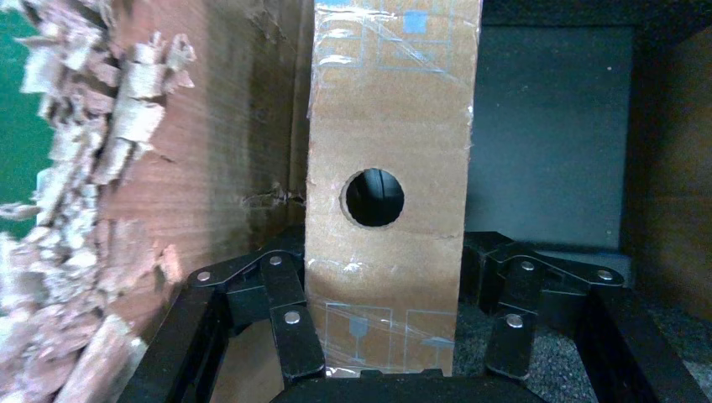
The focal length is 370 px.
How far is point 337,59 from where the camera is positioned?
4.56 inches

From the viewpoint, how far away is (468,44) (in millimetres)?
112

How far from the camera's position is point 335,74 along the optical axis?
0.381 feet
